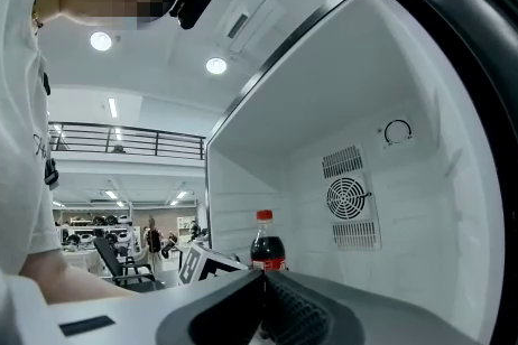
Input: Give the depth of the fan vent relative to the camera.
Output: About 0.32m.
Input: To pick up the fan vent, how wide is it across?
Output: About 0.08m.
